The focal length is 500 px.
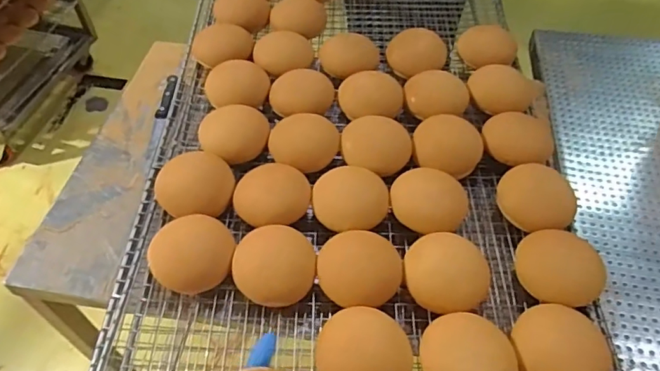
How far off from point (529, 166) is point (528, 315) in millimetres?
216

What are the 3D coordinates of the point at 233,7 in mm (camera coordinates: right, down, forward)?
(-172, -316, 882)

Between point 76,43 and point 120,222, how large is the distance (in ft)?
5.391

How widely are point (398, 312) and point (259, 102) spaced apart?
0.386m

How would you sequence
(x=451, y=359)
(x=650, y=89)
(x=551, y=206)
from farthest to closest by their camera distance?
(x=650, y=89)
(x=551, y=206)
(x=451, y=359)

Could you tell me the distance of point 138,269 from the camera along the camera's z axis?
1.974 ft

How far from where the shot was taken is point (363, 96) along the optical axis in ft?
2.420

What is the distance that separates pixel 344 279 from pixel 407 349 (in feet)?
0.358

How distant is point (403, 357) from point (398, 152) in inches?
11.18

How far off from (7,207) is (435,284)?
1.723 meters

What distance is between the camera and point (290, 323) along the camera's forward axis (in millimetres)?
579

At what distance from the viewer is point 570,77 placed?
2.853 feet

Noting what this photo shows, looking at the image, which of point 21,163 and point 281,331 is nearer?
point 281,331

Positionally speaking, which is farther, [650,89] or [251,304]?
[650,89]

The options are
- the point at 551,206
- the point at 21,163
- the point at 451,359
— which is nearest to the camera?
the point at 451,359

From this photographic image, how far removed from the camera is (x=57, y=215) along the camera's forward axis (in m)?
0.676

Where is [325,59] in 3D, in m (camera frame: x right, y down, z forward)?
(-0.008, -0.208, 0.821)

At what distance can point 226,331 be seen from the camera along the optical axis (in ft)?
1.885

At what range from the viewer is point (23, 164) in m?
1.840

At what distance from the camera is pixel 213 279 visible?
575mm

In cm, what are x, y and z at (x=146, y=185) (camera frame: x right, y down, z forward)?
(-26.0, 0.0, 70.5)

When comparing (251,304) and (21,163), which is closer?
(251,304)

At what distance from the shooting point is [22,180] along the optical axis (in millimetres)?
1804
